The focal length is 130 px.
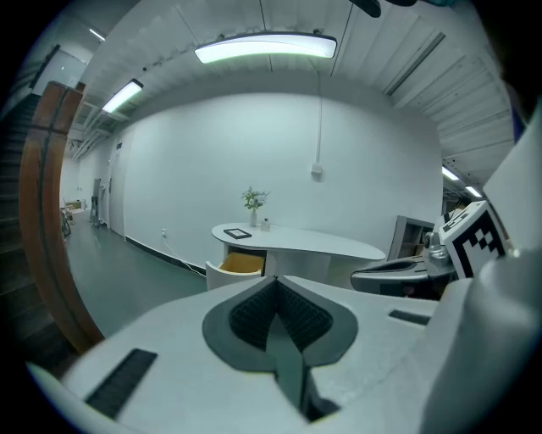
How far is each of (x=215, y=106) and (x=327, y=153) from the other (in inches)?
54.99

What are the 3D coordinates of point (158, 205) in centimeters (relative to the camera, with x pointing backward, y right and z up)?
(-134.0, -149.4, 13.0)

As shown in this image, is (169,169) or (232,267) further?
(169,169)

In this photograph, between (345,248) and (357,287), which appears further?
(345,248)

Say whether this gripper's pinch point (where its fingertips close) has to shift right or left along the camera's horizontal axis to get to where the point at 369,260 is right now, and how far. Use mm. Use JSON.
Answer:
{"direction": "right", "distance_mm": 542}

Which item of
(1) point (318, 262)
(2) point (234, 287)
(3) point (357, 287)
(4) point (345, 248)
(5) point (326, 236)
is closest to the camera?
(2) point (234, 287)

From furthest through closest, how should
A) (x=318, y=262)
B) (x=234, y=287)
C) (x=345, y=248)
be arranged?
(x=318, y=262)
(x=345, y=248)
(x=234, y=287)

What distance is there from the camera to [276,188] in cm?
119.2

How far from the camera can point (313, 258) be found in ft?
3.818

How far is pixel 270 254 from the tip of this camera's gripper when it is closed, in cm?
69.4

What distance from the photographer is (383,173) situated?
42.12 inches

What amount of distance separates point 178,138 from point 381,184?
2.411 metres

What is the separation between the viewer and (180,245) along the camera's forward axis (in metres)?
1.348

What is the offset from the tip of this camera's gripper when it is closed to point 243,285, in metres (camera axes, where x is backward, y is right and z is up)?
(0.021, -0.031, 0.000)

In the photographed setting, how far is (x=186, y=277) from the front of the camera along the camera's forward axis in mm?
1223

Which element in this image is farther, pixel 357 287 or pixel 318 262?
pixel 318 262

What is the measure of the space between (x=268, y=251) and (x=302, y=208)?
59.4cm

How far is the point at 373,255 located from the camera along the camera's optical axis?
652 mm

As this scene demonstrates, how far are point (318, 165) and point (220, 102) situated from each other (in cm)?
137.7

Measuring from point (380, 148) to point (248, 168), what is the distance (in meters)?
1.435

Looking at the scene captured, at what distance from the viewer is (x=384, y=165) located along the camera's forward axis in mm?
1061

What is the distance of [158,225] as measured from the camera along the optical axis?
4.474 ft

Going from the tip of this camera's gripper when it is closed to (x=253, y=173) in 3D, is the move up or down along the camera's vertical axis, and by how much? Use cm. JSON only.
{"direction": "up", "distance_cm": 46.4}

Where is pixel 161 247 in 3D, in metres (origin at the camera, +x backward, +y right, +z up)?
(-1.392, -1.530, -0.444)

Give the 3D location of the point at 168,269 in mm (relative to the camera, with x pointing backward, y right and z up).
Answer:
(-1247, -1298, -673)

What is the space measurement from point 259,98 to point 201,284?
2146mm

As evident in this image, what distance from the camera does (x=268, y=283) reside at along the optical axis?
0.309 ft
